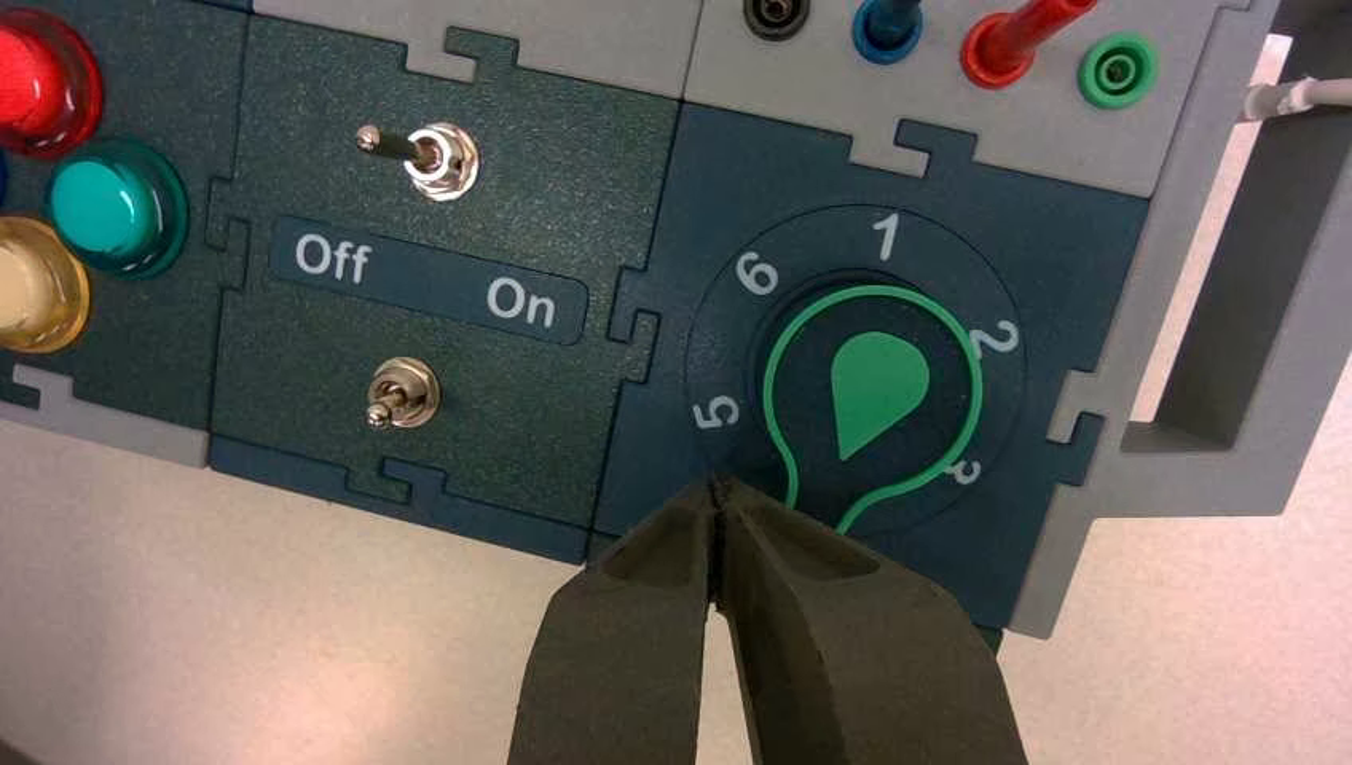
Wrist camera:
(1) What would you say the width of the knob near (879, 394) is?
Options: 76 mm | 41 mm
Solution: 41 mm
